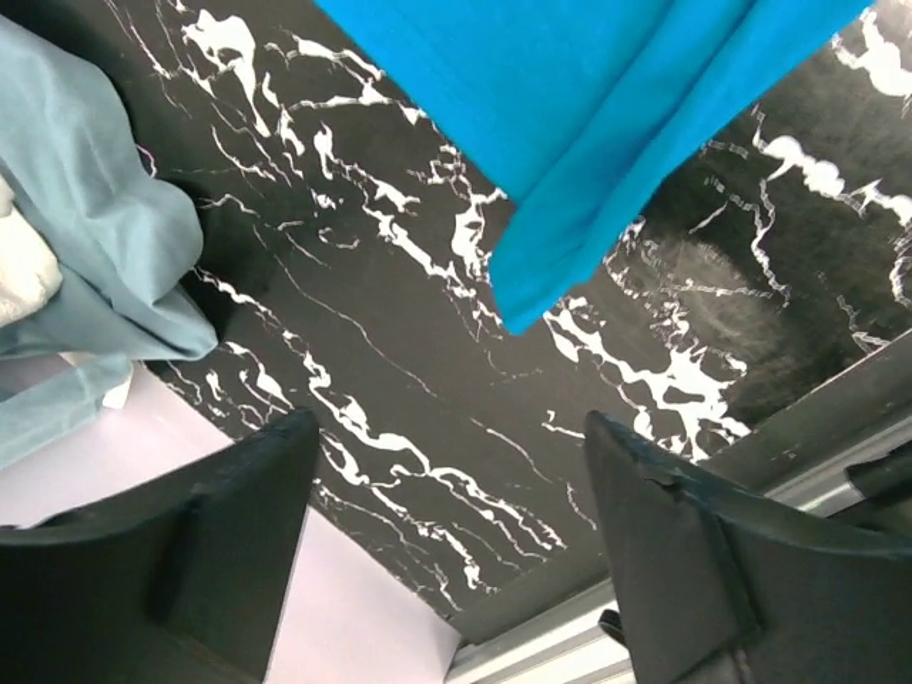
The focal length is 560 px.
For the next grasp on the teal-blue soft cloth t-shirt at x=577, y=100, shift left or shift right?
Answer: Easy: right.
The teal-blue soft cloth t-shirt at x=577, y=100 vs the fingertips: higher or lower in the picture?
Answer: The teal-blue soft cloth t-shirt at x=577, y=100 is higher in the picture.
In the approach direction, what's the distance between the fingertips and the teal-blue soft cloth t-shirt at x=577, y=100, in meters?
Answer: Around 0.120m forward.
